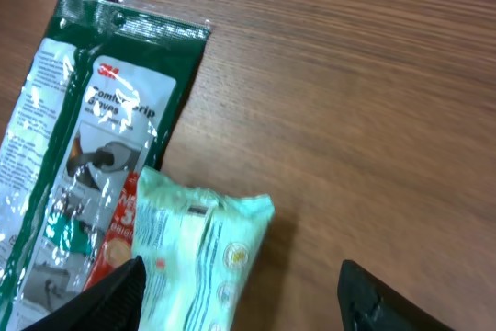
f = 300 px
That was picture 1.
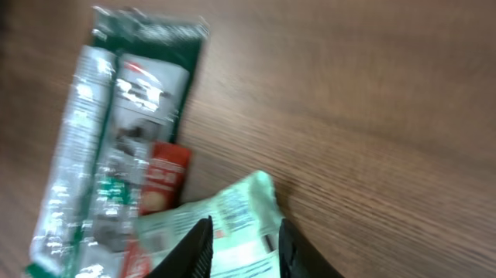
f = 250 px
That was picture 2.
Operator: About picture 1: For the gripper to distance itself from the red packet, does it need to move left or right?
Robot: Right
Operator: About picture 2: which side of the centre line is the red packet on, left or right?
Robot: Left
